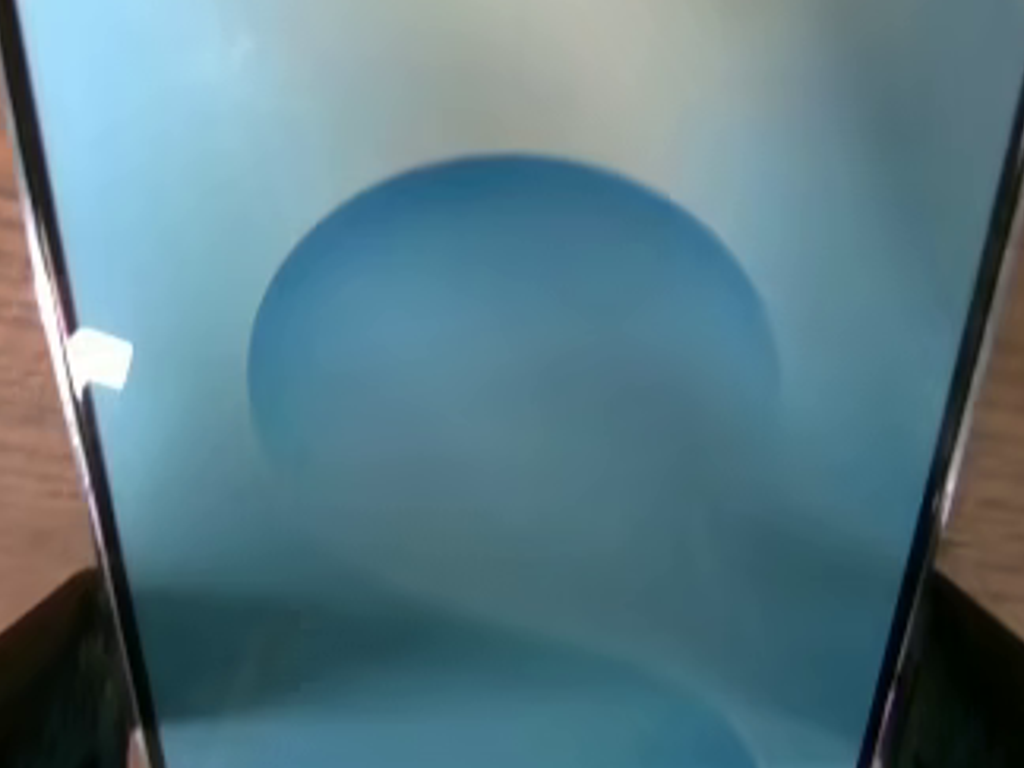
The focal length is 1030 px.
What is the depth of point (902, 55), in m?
0.072
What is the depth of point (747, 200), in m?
0.077
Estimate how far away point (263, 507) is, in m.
0.089
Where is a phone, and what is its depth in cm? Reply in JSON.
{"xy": [529, 36], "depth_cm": 7.2}
